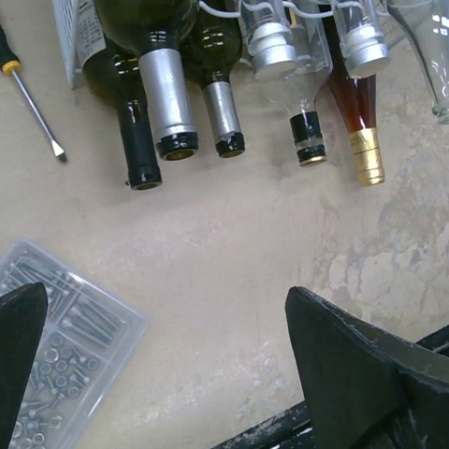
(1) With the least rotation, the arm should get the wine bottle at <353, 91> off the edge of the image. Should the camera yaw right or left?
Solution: left
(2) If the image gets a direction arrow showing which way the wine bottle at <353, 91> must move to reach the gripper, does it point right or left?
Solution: left
